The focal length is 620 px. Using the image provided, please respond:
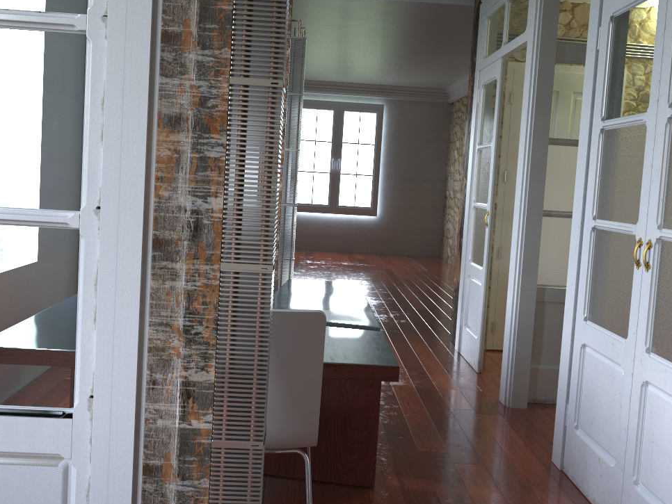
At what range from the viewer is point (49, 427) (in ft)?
4.61

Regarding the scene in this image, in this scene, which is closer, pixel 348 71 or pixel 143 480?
pixel 143 480

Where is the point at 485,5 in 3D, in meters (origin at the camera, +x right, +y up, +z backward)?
(1.12, 1.84, -4.52)

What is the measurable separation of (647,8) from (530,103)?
3.91 ft

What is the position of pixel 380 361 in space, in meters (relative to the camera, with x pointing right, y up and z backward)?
(0.16, -0.39, -2.19)

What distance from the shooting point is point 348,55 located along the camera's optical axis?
27.3 feet

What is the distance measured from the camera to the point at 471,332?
4.58m

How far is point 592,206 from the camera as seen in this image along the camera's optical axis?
272 cm

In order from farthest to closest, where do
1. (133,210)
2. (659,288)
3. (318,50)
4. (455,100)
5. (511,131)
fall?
(455,100) > (318,50) > (511,131) > (659,288) > (133,210)

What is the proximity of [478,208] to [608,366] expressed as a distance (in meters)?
2.16

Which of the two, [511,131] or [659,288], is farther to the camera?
[511,131]

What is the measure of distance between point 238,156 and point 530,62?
2734mm

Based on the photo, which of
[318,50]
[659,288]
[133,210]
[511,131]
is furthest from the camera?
[318,50]

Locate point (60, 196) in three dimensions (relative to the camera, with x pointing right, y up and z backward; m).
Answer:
(-0.61, 0.12, -1.36)

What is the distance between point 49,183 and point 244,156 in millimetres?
435

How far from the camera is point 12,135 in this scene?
134cm

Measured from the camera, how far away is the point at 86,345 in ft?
4.55

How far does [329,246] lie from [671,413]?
9108 mm

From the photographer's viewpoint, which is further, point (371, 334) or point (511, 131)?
point (511, 131)

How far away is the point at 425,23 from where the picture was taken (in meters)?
6.43

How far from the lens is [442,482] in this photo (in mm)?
2749

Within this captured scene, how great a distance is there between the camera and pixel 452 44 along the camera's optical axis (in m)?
7.32

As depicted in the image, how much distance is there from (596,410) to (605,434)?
0.11 m
